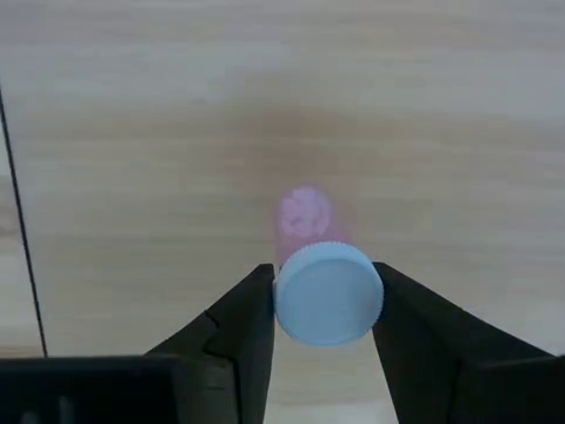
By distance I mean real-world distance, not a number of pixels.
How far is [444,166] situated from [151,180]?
0.402 feet

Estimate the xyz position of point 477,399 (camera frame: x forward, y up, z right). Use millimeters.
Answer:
(54, -27, 28)

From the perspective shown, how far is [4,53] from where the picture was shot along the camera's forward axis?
0.458ft

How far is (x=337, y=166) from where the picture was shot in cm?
15.8

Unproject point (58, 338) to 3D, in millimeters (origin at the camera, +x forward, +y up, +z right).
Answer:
(174, -58, -103)

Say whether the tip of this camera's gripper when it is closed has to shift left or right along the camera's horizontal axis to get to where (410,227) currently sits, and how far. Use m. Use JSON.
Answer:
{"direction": "right", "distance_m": 0.046}

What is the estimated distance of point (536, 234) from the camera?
173 millimetres

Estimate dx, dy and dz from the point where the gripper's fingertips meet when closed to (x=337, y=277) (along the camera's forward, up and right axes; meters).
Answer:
(-0.022, 0.005, 0.002)

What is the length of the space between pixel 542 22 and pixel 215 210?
0.491ft

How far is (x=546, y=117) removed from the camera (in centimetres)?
15.8

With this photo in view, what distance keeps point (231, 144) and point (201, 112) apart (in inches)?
0.65

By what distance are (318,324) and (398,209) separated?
91 mm

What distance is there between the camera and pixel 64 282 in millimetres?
166

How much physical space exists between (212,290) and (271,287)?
87 millimetres

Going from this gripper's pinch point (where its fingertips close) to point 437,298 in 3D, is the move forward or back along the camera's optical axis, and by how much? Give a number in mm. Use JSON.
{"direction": "back", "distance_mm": 28}

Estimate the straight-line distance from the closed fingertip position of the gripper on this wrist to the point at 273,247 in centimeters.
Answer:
6.0

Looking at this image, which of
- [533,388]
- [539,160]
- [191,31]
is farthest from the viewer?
[539,160]

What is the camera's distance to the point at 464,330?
66 millimetres

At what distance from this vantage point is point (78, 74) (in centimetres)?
14.3

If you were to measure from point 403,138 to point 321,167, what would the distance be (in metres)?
0.04

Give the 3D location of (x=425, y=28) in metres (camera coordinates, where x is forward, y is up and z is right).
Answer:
(0.145, 0.070, 0.055)

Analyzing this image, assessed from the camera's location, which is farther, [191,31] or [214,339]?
[191,31]

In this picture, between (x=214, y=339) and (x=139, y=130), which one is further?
(x=139, y=130)

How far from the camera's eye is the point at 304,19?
0.14 m

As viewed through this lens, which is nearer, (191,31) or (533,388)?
(533,388)

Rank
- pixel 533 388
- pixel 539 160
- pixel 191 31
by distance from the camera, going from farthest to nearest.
pixel 539 160 > pixel 191 31 > pixel 533 388

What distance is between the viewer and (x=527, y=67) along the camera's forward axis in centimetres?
15.2
